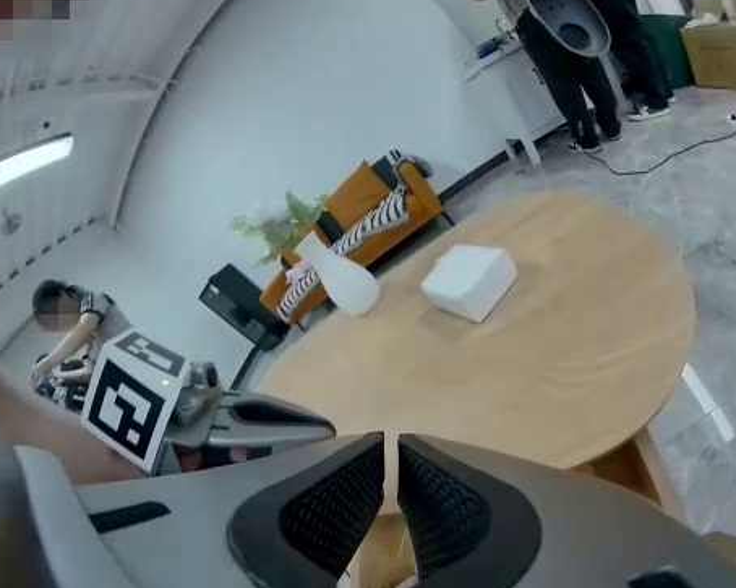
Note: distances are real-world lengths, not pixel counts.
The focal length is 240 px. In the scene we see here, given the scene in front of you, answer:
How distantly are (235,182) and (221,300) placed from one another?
4.056ft

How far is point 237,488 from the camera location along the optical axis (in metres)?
0.064

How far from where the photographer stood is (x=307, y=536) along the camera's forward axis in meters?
0.058

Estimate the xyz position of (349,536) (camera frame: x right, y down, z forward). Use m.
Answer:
(-0.009, 0.090, 0.067)

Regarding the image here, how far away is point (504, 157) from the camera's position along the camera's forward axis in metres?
1.821

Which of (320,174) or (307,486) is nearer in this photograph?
(307,486)

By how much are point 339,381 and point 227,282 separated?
2.615 meters

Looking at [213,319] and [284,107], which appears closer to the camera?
[284,107]

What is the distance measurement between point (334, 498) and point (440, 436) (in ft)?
0.624

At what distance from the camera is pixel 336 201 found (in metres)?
2.054

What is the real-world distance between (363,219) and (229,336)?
8.428ft

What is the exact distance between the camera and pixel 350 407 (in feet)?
1.163

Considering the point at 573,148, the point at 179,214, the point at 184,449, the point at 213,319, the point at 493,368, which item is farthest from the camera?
the point at 213,319

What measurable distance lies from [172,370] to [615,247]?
0.445m

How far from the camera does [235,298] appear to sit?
2553 millimetres

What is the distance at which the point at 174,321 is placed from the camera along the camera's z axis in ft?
8.856

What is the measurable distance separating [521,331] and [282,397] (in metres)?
0.543

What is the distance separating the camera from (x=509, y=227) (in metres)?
0.378

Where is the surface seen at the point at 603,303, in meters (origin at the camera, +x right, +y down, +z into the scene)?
(0.229, 0.005, 0.179)

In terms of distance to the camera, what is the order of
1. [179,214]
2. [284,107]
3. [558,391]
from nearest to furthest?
[558,391], [284,107], [179,214]

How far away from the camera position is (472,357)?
0.856 feet

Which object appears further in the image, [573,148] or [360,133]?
[360,133]

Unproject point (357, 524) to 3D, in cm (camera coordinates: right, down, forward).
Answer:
(-0.6, 8.8, 7.2)
